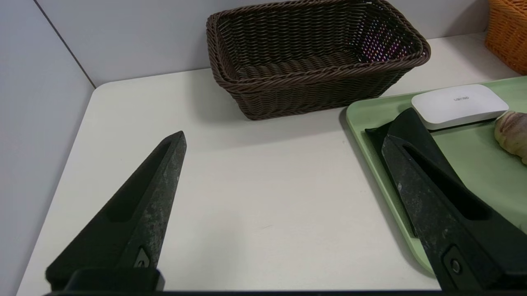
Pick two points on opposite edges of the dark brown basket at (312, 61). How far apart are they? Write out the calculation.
Physical size ≈ 29.7 cm
Edges: (211, 69), (424, 37)
Size in pixels = √((424 - 211)² + (69 - 37)²) = 215 px
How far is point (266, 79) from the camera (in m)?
0.329
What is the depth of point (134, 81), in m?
0.507
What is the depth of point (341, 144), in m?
0.385
